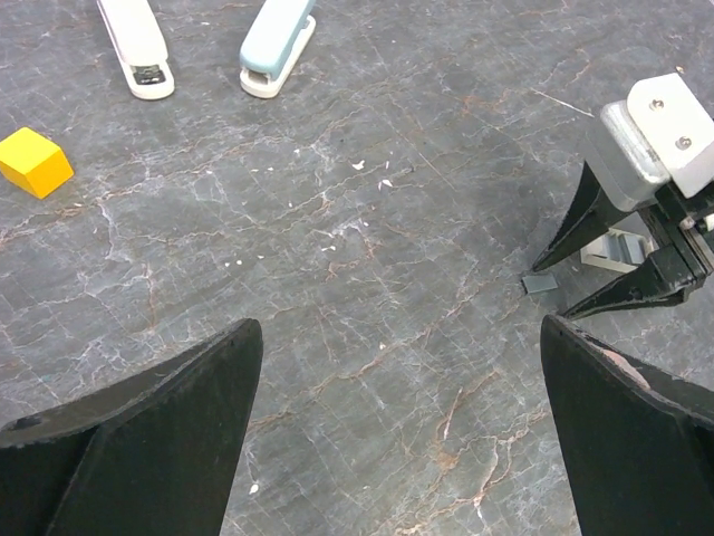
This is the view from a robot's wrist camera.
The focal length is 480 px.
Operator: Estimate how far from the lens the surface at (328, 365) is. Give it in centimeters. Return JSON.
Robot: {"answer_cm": 29.0}
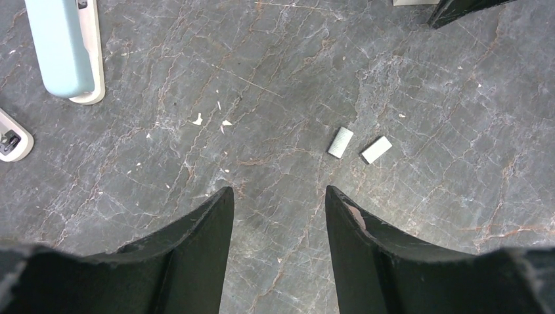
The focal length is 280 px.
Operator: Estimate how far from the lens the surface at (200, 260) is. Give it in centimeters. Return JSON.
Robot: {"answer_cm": 8.7}
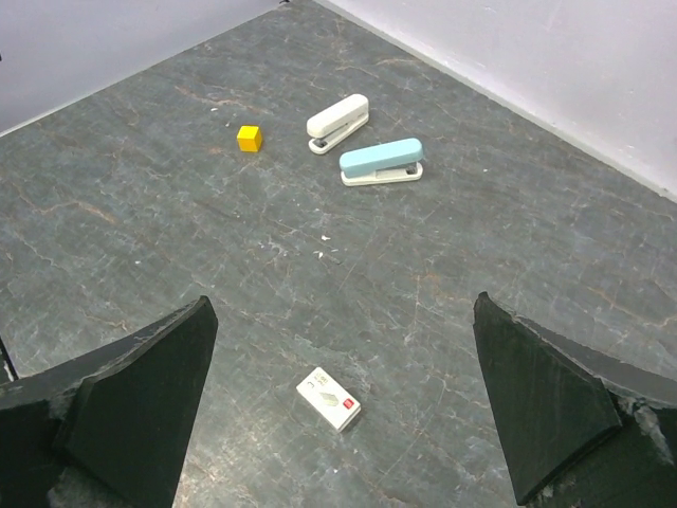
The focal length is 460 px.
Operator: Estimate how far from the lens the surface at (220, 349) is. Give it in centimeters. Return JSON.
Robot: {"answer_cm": 48.0}
